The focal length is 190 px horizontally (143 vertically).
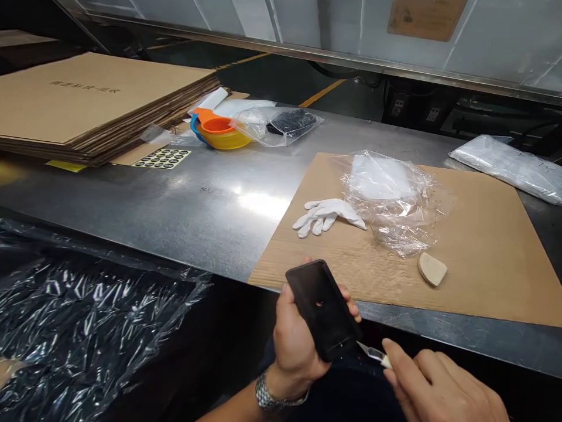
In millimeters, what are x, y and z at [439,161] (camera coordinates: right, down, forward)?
(433, -190, 409)

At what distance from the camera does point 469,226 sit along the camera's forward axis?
0.919 feet

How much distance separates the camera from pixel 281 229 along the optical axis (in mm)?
393

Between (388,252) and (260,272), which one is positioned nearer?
(388,252)

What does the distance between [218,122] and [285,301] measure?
0.582 meters

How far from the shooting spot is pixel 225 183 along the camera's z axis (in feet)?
1.659

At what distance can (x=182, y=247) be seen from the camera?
1.404 ft

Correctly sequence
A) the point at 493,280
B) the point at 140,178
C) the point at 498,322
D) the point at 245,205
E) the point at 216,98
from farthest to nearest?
1. the point at 216,98
2. the point at 140,178
3. the point at 245,205
4. the point at 493,280
5. the point at 498,322

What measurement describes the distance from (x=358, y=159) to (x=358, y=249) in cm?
29.7

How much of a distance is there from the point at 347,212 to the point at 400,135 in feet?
1.414

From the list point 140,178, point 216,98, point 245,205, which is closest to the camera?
point 245,205

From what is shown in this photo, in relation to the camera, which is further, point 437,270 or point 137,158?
point 137,158

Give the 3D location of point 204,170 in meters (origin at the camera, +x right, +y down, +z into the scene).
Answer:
(-0.165, -0.127, 0.548)

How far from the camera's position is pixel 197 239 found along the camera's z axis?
1.417 feet

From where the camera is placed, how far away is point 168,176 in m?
0.557

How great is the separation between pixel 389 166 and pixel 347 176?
12.1 centimetres

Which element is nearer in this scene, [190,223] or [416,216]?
[416,216]

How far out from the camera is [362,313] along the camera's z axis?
0.265m

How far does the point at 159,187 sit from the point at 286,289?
1.464 feet

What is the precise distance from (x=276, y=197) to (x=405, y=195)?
0.957 feet

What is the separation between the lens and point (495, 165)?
320 mm

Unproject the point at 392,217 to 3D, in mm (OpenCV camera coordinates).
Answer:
(223, 19, 335)

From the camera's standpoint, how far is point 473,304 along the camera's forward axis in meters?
0.212
